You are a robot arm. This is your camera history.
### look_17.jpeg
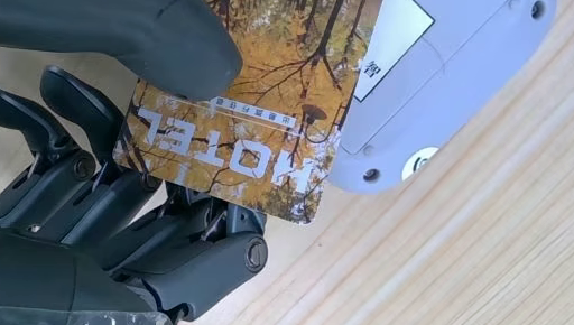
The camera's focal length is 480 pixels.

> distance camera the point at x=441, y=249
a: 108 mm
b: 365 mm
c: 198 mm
c: 198 mm
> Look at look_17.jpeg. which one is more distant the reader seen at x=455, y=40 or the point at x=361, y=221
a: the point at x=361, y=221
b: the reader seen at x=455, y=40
a: the point at x=361, y=221
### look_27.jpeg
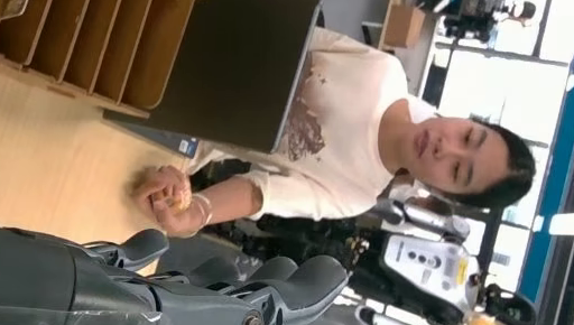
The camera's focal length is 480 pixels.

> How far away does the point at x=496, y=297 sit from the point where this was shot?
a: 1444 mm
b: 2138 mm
b: 2138 mm
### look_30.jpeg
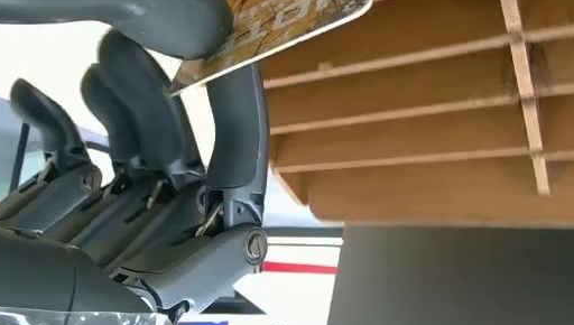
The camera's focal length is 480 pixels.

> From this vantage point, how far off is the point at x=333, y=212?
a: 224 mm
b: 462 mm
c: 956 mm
a: 224 mm
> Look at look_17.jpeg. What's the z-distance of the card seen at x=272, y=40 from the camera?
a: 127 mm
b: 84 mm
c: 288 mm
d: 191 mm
a: 127 mm
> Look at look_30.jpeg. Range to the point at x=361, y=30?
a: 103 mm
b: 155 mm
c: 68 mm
b: 155 mm
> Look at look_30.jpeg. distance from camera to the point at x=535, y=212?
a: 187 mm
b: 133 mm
a: 187 mm
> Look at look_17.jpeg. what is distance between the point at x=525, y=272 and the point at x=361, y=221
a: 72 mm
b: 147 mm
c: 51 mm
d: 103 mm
a: 72 mm
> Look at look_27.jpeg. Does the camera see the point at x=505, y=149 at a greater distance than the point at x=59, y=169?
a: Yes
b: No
a: Yes
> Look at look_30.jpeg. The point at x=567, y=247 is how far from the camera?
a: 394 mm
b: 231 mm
b: 231 mm
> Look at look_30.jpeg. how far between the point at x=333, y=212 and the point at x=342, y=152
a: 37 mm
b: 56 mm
a: 37 mm
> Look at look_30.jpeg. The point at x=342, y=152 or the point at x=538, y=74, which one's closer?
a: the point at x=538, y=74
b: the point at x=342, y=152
a: the point at x=538, y=74
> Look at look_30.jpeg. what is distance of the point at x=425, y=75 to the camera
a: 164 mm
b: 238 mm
a: 164 mm
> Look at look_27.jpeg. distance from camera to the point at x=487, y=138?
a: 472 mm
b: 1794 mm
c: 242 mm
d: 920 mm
d: 920 mm
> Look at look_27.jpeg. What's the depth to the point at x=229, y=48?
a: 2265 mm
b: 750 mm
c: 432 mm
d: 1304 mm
c: 432 mm
